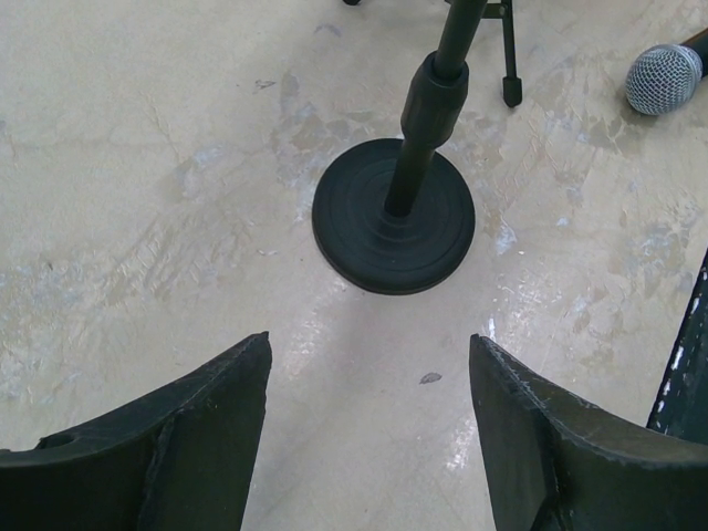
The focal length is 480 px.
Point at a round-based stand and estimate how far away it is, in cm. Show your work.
Position in the image: (395, 254)
Edge pixels: (317, 191), (469, 246)
Apparent size = √((469 − 317)² + (246 − 191)²) = 162 px
Real size ≈ 10.9 cm
Distance = focal length × real size ÷ apparent size = 480 × 10.9 ÷ 162 = 32.3 cm
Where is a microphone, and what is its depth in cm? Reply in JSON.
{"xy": [668, 69], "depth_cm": 34.2}
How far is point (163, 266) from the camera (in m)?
0.296
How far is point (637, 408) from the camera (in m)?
0.313
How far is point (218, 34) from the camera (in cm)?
35.0
